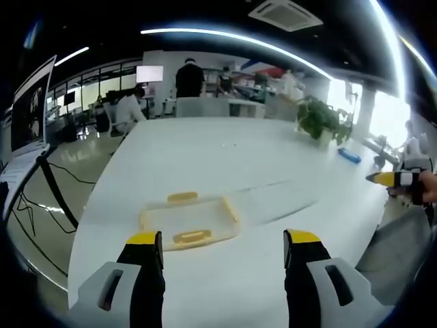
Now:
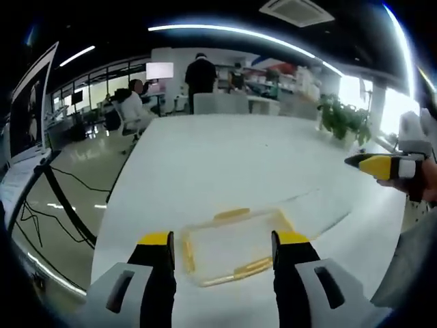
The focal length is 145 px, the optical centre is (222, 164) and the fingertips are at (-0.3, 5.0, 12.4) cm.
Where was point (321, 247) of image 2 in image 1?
[273, 232]
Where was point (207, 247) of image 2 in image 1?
[158, 222]
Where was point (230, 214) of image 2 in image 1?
[180, 198]
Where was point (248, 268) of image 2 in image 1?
[184, 238]
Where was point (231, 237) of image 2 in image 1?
[180, 216]
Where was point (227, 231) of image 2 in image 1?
[177, 211]
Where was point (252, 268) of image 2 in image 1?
[189, 239]
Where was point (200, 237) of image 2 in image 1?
[154, 214]
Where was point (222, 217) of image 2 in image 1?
[173, 199]
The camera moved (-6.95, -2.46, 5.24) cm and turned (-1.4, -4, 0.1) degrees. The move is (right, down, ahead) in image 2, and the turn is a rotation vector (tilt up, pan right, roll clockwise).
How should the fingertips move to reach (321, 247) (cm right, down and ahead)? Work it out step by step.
Same point in image 1: (273, 232)
Lens distortion: too large to triangulate
Estimated depth ≈ 17.7 cm
Right of the camera ≈ 17.3 cm
Down from the camera ≈ 14.6 cm
From the fingertips = (right, down, depth) - fingertips = (17.3, 14.6, 17.7) - (-0.3, 5.0, 12.4) = (17.6, 9.6, 5.3) cm
Between the fingers? no
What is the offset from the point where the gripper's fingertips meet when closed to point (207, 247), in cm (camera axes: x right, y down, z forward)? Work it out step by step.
Same point in image 1: (158, 222)
Lens distortion: too large to triangulate
Estimated depth ≈ 19.3 cm
Right of the camera ≈ -2.2 cm
Down from the camera ≈ 12.7 cm
From the fingertips = (right, down, depth) - fingertips = (-2.2, 12.7, 19.3) - (-0.3, 5.0, 12.4) = (-1.9, 7.7, 6.9) cm
Between the fingers? no
